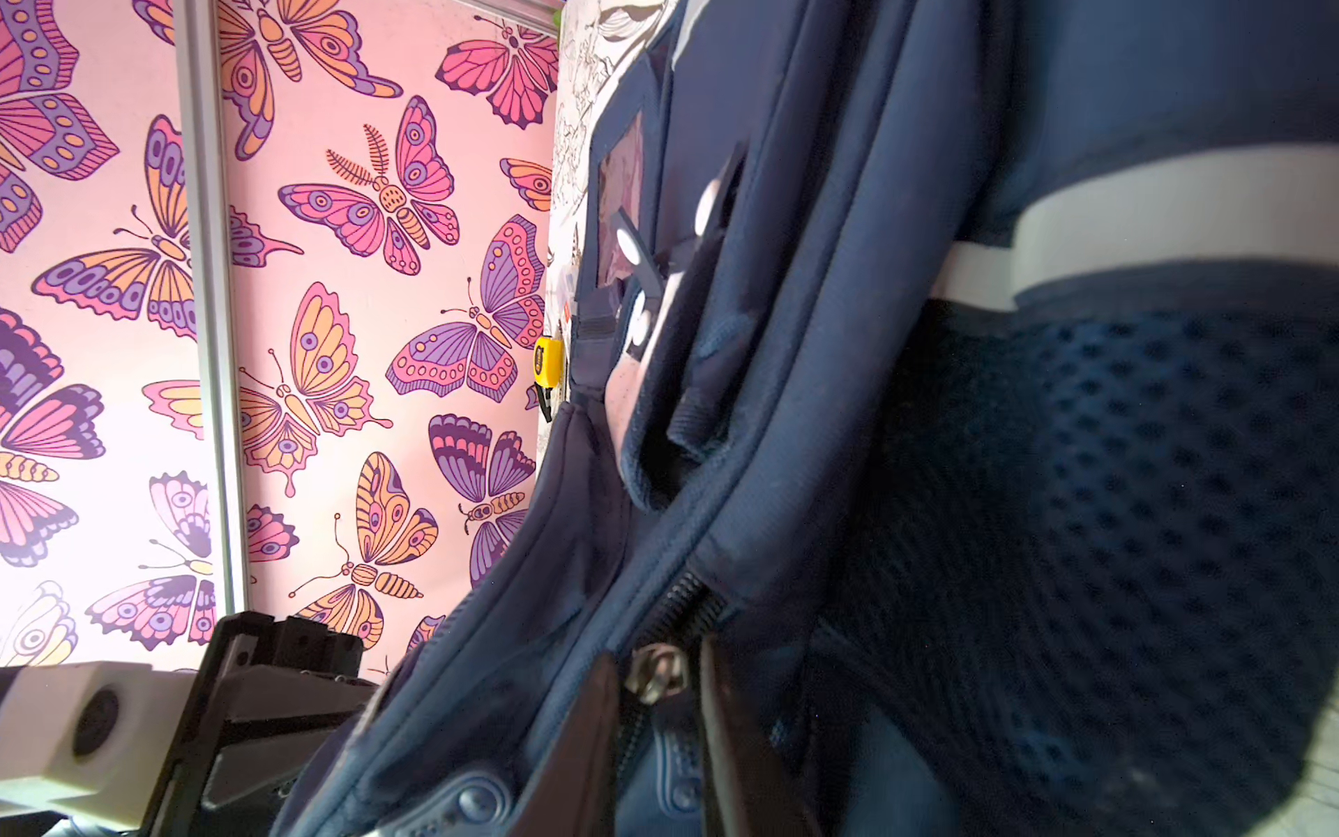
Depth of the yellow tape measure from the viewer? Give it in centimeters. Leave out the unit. 56.6
